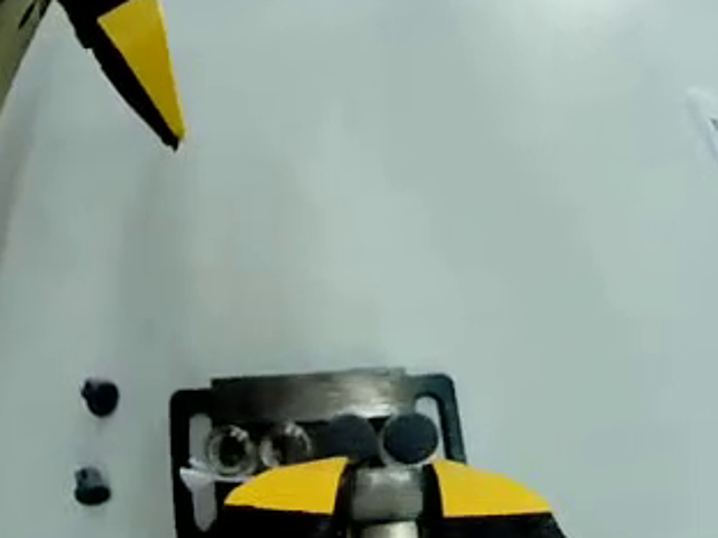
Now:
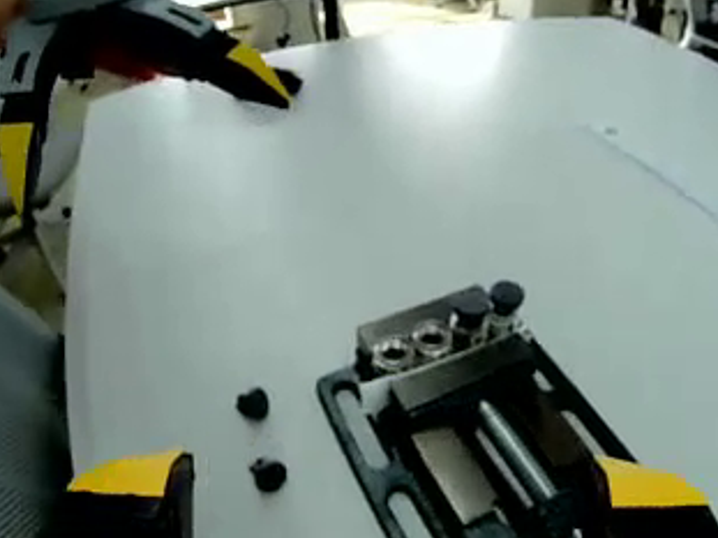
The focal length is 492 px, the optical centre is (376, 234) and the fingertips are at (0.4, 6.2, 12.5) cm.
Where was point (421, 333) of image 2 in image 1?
[279, 430]
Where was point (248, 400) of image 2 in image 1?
[95, 391]
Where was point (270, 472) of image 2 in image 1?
[90, 492]
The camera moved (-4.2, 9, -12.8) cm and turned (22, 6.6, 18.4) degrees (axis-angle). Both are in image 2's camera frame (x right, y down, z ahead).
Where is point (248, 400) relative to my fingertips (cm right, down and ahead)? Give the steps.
Match in image 1: (95, 391)
Lens distortion: too large to triangulate
Depth by eye ≈ 26.0 cm
Right of the camera ≈ -7.2 cm
Down from the camera ≈ 9.4 cm
From the fingertips = (right, down, depth) - fingertips = (-7.2, 9.4, 26.0) - (0.4, 6.2, 12.5) = (-7.6, 3.2, 13.5) cm
Is that point where the fingertips would close? no
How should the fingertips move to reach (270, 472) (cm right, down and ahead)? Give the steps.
Match in image 1: (90, 492)
Lens distortion: too large to triangulate
Depth by eye ≈ 22.6 cm
Right of the camera ≈ -5.4 cm
Down from the camera ≈ 12.1 cm
From the fingertips = (right, down, depth) - fingertips = (-5.4, 12.1, 22.6) - (0.4, 6.2, 12.5) = (-5.8, 5.9, 10.1) cm
Is that point where the fingertips would close? no
